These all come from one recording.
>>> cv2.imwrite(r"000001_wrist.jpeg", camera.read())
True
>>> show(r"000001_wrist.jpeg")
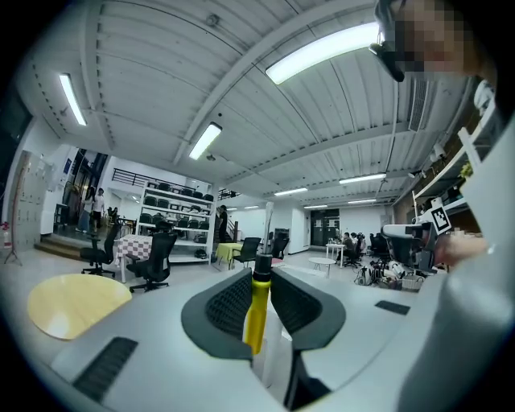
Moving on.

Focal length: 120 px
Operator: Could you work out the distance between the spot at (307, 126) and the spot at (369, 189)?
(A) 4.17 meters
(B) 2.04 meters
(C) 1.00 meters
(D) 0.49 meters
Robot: (A)
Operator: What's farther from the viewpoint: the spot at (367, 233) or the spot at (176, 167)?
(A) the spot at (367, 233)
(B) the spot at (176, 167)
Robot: (A)
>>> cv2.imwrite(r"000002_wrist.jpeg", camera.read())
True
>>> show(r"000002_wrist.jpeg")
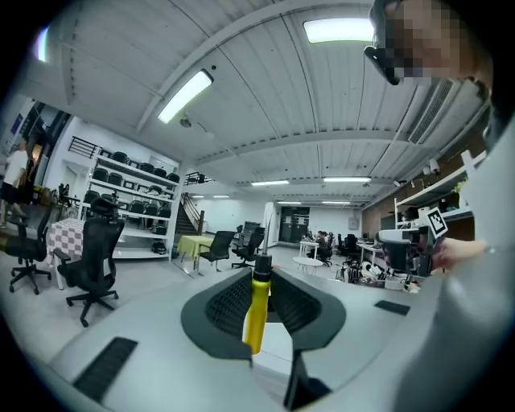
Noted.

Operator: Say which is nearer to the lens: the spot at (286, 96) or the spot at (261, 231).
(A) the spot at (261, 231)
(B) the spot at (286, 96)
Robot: (B)
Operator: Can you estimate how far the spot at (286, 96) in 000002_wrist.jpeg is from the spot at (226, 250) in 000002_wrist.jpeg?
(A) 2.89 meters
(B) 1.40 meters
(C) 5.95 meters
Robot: (A)
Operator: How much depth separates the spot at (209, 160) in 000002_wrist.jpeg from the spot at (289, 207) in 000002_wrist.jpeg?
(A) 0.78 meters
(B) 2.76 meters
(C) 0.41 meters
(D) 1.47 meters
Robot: (B)
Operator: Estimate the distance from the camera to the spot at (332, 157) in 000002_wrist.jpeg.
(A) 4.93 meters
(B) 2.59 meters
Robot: (B)
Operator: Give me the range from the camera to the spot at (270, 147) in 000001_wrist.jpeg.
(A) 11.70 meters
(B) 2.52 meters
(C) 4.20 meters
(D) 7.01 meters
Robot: (B)
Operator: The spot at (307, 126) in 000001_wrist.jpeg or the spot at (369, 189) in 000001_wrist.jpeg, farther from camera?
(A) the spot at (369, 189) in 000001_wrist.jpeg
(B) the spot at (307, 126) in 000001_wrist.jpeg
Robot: (A)
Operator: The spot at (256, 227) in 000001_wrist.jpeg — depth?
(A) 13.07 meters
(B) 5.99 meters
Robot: (B)
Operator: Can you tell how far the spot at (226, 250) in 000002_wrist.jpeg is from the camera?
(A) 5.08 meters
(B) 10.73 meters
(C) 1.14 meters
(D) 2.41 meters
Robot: (D)
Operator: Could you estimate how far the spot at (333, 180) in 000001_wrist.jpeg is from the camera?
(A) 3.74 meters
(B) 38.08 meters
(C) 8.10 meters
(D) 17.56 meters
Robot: (A)
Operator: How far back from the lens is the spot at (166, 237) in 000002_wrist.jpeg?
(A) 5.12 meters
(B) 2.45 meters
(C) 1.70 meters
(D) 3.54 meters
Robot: (B)
